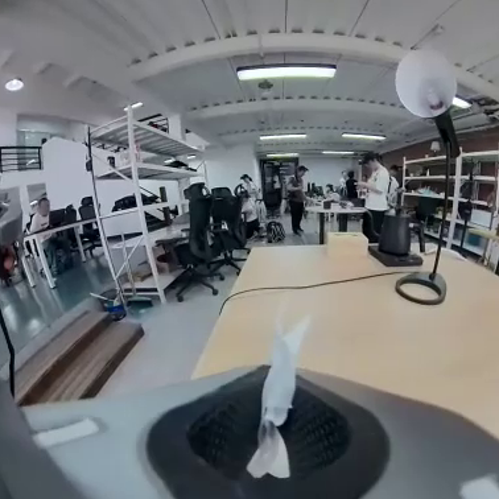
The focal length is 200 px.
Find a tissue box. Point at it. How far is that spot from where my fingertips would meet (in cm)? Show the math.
Where the fingertips would meet: pixel (262, 359), depth ≈ 10.7 cm
Tissue box: pixel (342, 244), depth ≈ 77.5 cm
Forward = object depth − fingertip depth = 77.5 − 10.7 = 66.8 cm
Right of the fingertips ≈ 27.8 cm
Down from the fingertips ≈ -14.0 cm
Straight-line distance = √(forward² + right² + down²) = √(66.8² + 27.8² + (-14.0)²) = 73.7 cm
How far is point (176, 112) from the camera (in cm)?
279.1
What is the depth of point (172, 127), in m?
2.916
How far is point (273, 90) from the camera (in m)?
2.778
